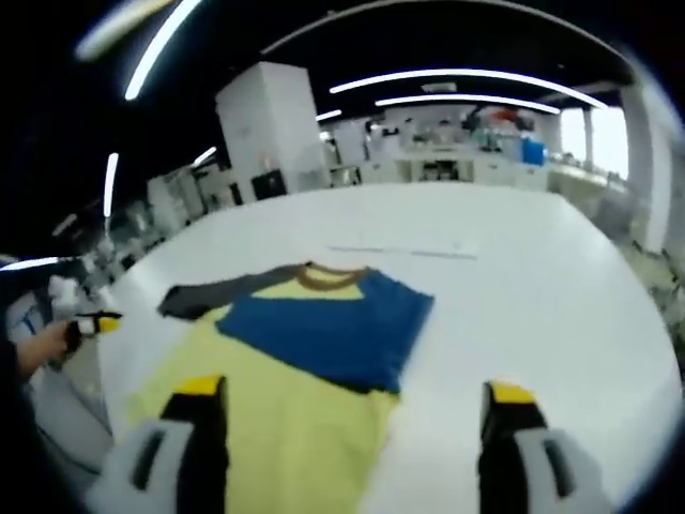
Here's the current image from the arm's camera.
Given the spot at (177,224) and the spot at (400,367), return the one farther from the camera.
Ranking the spot at (177,224) and the spot at (400,367) by depth, the farther comes out as the spot at (177,224).

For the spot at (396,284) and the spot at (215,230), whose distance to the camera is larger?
Between the spot at (396,284) and the spot at (215,230), the greater distance from the camera belongs to the spot at (215,230).

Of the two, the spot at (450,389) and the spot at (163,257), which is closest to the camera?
From the camera's viewpoint, the closer of the spot at (450,389) and the spot at (163,257) is the spot at (450,389).

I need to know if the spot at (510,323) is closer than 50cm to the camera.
yes

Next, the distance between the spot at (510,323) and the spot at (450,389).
The real-world distance between the spot at (510,323) and the spot at (450,389) is approximately 11.9cm.

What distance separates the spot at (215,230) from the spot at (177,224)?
The spot at (177,224) lies at a distance from the spot at (215,230) of about 530.9cm.

